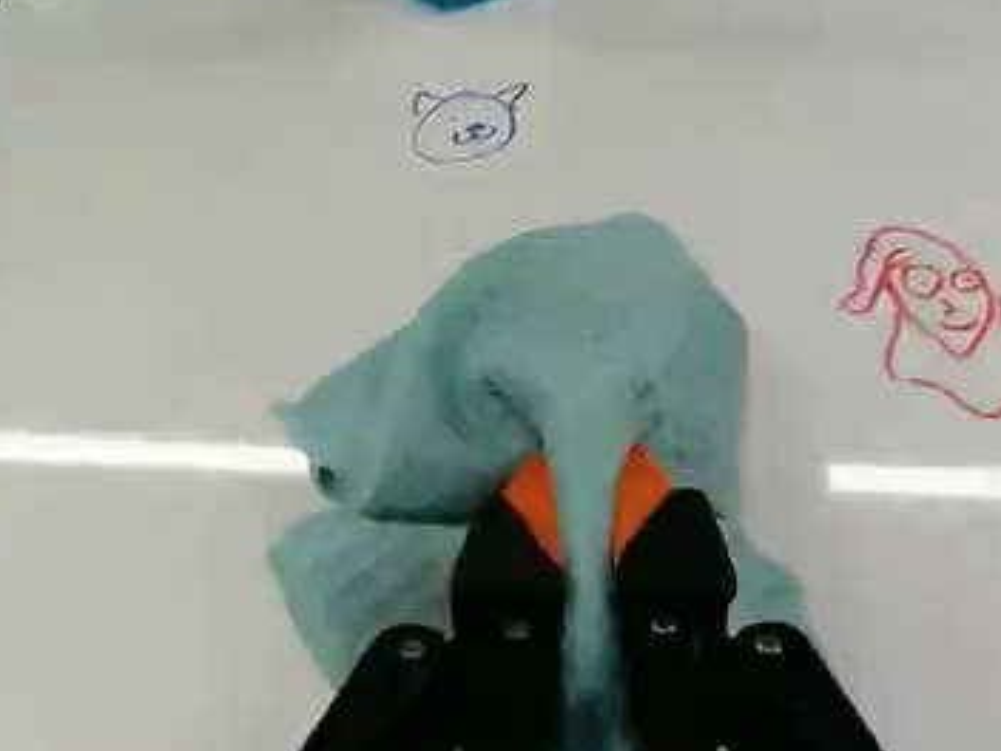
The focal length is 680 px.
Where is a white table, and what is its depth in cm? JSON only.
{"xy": [21, 644], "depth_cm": 21.5}
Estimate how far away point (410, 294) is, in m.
0.302
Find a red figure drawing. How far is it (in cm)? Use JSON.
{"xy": [962, 322], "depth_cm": 28.4}
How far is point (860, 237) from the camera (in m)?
0.314
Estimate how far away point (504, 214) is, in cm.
33.0
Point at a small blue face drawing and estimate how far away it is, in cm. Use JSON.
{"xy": [470, 123], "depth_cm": 37.1}
